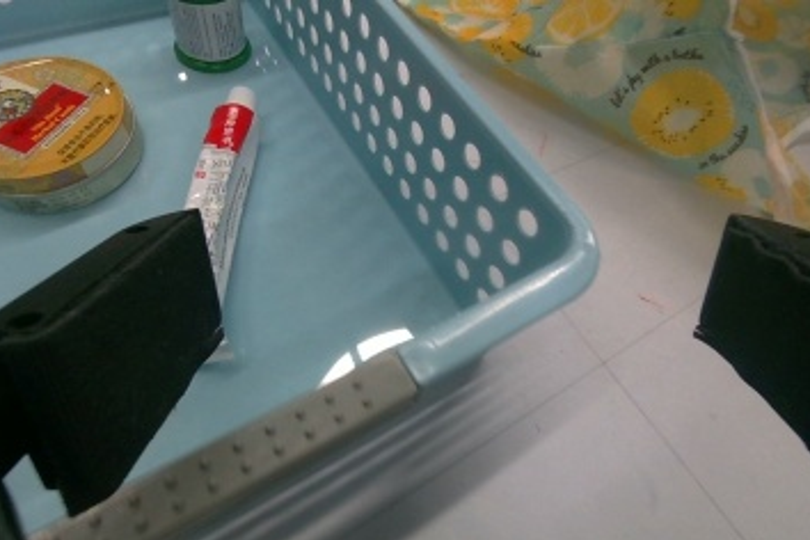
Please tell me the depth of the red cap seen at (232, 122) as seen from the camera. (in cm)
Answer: 21.6 cm
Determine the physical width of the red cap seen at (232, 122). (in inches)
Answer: 0.6 in
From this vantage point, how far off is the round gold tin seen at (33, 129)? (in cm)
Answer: 19.9 cm
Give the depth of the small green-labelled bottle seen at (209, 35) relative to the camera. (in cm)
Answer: 24.4 cm
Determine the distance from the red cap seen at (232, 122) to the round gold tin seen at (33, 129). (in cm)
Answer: 7.7 cm
